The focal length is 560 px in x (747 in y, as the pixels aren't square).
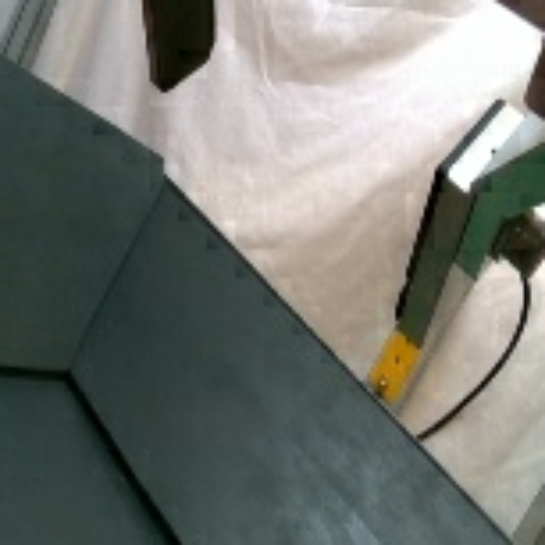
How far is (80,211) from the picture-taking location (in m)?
0.538

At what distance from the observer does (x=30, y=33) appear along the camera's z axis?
939 mm

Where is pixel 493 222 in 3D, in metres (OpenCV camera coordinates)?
(0.043, -0.007, 0.109)

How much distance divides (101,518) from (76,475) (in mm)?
35

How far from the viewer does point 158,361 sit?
520 mm

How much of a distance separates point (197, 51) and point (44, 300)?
0.399 m

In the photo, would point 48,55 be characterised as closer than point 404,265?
No

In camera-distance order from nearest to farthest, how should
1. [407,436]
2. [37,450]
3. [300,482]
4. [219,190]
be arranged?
[37,450] < [300,482] < [407,436] < [219,190]

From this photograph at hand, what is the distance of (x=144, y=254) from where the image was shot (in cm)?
59.0

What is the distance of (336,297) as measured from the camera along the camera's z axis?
2.103 ft

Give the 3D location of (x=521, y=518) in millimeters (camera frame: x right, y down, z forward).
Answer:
(237, 175, 533)

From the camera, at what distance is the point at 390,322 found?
0.616 meters

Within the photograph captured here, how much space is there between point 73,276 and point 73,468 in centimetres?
15.0

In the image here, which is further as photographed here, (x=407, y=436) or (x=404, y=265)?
(x=404, y=265)

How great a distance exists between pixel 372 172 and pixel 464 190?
0.546 meters

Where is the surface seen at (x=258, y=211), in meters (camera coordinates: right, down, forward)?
(-0.018, -0.057, 0.701)

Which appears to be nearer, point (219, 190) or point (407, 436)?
point (407, 436)

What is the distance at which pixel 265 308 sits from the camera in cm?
56.4

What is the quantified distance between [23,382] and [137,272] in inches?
5.85

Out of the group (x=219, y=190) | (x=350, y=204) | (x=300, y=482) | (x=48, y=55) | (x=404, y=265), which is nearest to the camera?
(x=300, y=482)

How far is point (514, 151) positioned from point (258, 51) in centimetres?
68.5

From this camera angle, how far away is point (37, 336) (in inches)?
19.00

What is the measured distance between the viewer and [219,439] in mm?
481
